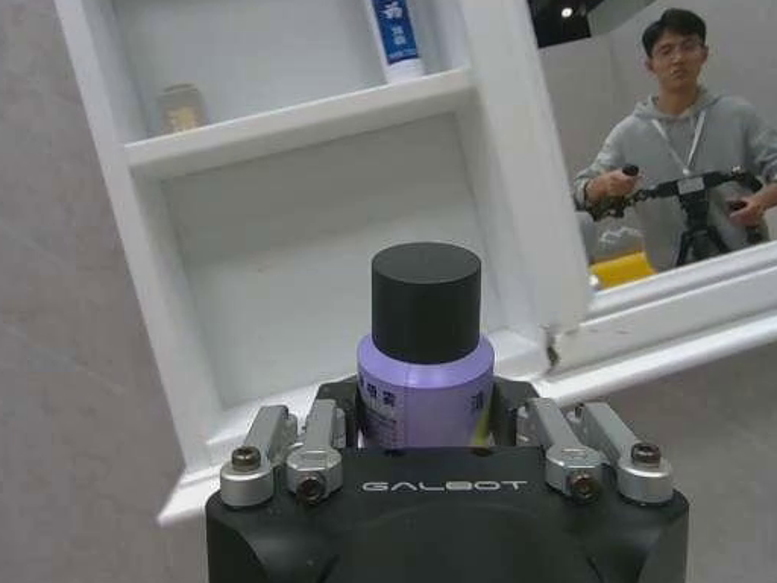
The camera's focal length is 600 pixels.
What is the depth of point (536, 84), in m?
0.407
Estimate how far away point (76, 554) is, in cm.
49.9
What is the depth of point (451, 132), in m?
0.488
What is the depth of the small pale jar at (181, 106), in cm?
43.3
